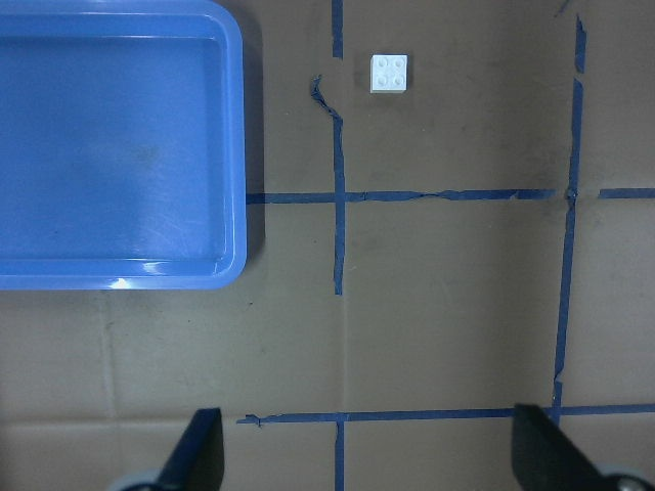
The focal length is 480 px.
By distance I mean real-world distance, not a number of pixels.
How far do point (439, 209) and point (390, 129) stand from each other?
0.311ft

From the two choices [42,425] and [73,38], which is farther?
[42,425]

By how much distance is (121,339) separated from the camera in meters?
0.501

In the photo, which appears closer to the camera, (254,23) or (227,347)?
(254,23)

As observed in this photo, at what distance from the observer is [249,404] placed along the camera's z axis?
1.693 feet

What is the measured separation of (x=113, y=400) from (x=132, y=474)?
89 mm

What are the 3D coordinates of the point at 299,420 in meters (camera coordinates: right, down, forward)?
(-0.033, 0.192, 0.521)

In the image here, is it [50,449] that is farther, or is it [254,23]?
[50,449]

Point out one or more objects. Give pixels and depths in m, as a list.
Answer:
- tray (114, 143): 0.467 m

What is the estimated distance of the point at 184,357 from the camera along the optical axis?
19.92 inches

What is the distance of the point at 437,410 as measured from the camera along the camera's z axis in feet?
1.715

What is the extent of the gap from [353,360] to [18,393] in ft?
1.185

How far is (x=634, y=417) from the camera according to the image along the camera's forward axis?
530 mm

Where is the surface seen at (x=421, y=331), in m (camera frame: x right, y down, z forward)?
(0.097, 0.092, 0.507)

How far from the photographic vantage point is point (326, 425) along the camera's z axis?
1.713 feet

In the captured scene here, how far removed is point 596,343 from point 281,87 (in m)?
0.427

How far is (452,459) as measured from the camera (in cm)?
53.3

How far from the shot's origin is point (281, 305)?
499mm
